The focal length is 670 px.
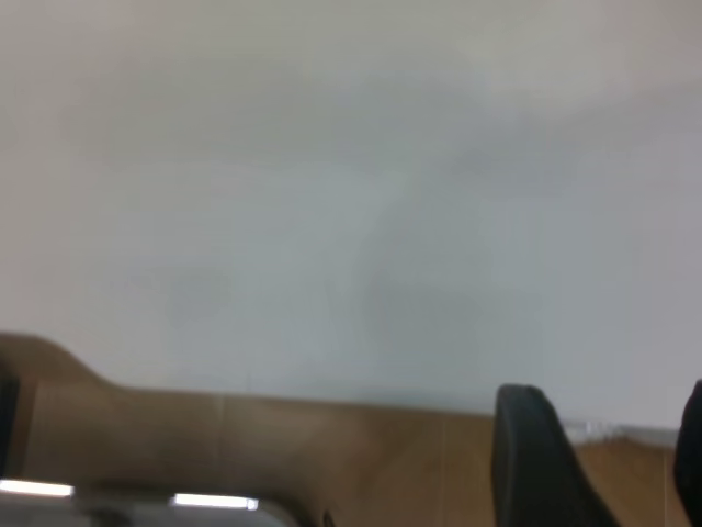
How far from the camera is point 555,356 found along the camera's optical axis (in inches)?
15.51

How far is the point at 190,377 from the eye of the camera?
1.249 ft

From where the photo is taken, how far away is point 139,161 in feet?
1.315

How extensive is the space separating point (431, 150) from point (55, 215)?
0.745 feet

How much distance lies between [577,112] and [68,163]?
1.022ft

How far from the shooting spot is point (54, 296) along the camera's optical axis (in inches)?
15.18

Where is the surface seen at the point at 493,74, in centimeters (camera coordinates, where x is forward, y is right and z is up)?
(42.1, 9.3, 12.3)

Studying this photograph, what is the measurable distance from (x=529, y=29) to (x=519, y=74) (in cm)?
3.1

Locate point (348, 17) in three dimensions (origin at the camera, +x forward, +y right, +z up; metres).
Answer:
(0.422, 0.002, 0.159)

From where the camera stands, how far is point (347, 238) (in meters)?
0.400

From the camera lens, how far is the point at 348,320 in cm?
39.1

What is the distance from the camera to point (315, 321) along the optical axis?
39.0 centimetres

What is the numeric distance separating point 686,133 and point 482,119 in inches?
5.06

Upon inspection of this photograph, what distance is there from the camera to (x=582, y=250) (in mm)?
406

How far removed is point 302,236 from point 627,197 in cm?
20.1

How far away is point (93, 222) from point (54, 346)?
74 mm

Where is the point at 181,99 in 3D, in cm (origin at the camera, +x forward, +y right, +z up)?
(40.9, -10.0, 10.4)

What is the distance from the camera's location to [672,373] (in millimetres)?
396
